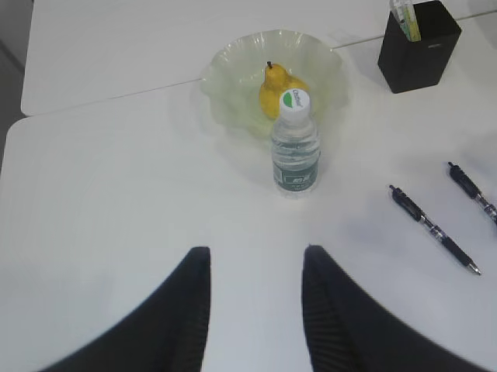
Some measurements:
**Question:** Measuring sideways from the pen holder @ [411, 65], which edge of the frame, left or right, could a ruler reach only in the longest distance?
**Answer:** left

**Question:** Which direction, left or right, would a camera pan that heads toward the pen holder @ [411, 65]?
**Answer:** right

